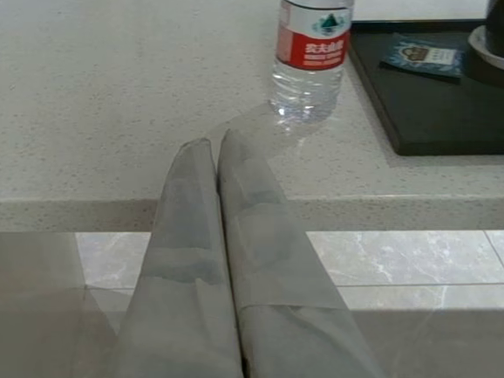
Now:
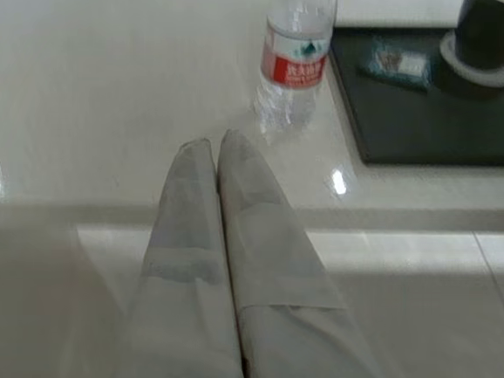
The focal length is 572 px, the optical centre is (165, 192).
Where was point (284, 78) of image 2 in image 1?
[303, 58]
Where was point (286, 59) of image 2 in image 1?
[304, 35]
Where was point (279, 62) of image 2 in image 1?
[297, 39]
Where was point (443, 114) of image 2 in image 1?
[481, 104]
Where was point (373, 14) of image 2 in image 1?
[392, 13]
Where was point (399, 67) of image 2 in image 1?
[426, 58]
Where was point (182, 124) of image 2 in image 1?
[190, 119]
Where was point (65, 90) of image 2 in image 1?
[62, 89]
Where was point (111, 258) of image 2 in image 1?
[118, 300]
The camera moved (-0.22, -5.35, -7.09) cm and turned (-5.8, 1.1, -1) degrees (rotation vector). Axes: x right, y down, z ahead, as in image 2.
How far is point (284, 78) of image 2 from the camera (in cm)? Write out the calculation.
In image 1: (303, 58)
Lens distortion: small
Without the rotation = (303, 58) rotated by (5.8, -1.1, 1) degrees = (298, -2)
Disparity in y = -2 - 78 = -80 px
Pixels from centre = -2 - 192 = -194 px
Depth = (focal length * move down - pixels from centre * move ahead) / disparity = (572 * (-5.35) - (-194) * (-7.09)) / (-80) = (-3060.2 - 1375.46) / (-80) = -4435.66 / (-80) = 55.4 cm
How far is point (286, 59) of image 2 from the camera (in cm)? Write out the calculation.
In image 1: (304, 35)
Lens distortion: small
Without the rotation = (304, 35) rotated by (5.8, -1.1, 1) degrees = (300, -26)
Disparity in y = -26 - 59 = -85 px
Pixels from centre = -26 - 192 = -218 px
Depth = (focal length * move down - pixels from centre * move ahead) / disparity = (572 * (-5.35) - (-218) * (-7.09)) / (-85) = (-3060.2 - 1545.62) / (-85) = -4605.82 / (-85) = 54.2 cm
